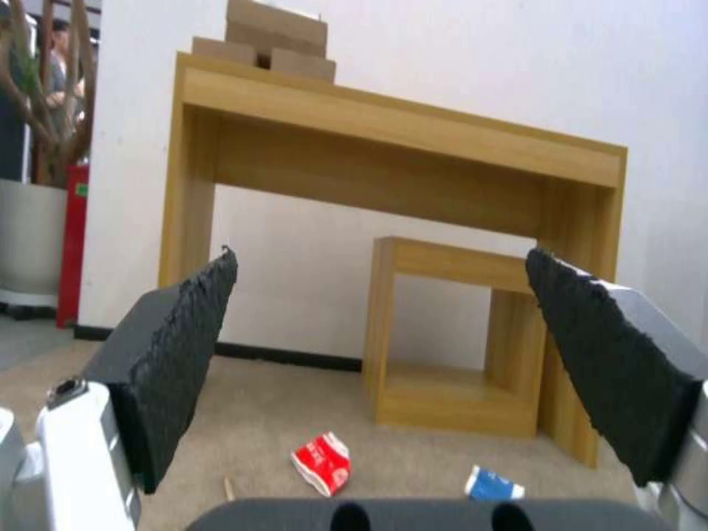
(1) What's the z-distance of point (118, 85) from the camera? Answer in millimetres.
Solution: 1533mm.
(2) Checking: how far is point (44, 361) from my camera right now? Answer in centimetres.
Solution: 126.7cm.
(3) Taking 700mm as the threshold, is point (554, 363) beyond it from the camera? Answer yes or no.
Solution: Yes.
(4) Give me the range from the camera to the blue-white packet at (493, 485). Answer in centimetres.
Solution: 84.7cm.
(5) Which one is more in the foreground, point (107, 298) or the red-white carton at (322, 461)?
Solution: The red-white carton at (322, 461).
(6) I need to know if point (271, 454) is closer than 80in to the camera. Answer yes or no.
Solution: Yes.
